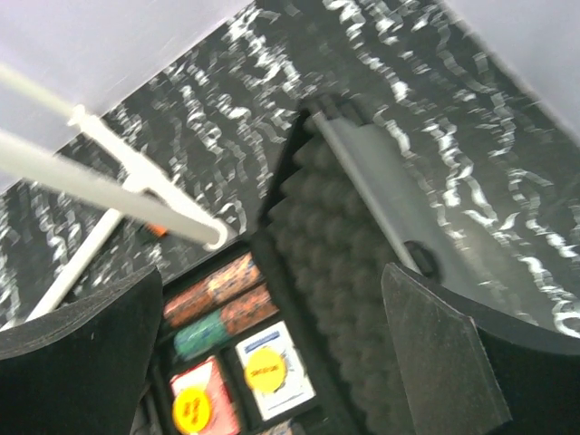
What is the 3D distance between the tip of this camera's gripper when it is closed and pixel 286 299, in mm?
292

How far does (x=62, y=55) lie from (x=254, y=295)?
478 millimetres

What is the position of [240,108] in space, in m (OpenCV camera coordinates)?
(-0.076, -0.168, 0.603)

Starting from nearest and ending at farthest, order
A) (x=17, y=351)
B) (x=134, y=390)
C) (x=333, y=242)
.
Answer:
(x=17, y=351) → (x=134, y=390) → (x=333, y=242)

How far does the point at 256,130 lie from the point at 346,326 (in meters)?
0.328

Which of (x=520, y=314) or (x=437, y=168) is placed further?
(x=437, y=168)

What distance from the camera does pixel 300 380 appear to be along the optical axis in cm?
43.5

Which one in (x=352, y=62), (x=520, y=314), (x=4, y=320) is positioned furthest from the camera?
(x=4, y=320)

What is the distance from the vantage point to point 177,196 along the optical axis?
1.880 ft

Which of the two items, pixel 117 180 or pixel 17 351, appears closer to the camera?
pixel 17 351

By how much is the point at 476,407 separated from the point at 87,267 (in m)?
0.658

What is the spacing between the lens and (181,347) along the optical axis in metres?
0.479

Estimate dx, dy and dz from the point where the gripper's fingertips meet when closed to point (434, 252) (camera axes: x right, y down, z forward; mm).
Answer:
(95, 1, 95)

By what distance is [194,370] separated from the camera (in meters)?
0.485

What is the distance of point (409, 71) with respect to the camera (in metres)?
0.522

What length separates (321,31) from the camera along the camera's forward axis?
0.589 meters

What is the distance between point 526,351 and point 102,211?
2.238 feet

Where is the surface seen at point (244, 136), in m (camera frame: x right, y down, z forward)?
(-0.069, -0.121, 0.588)

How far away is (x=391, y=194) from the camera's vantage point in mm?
264

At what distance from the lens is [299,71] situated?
58.4cm

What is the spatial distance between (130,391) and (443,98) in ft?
1.623

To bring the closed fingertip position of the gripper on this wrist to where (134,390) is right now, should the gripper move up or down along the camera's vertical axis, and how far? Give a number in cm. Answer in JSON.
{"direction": "down", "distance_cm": 3.2}

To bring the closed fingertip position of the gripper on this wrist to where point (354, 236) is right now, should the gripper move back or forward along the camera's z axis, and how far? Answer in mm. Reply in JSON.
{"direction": "forward", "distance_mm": 177}

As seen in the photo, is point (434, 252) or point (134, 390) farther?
point (434, 252)

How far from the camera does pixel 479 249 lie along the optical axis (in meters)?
0.438

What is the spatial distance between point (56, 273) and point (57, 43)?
0.364m

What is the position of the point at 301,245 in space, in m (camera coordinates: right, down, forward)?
(0.011, 0.029, 0.411)
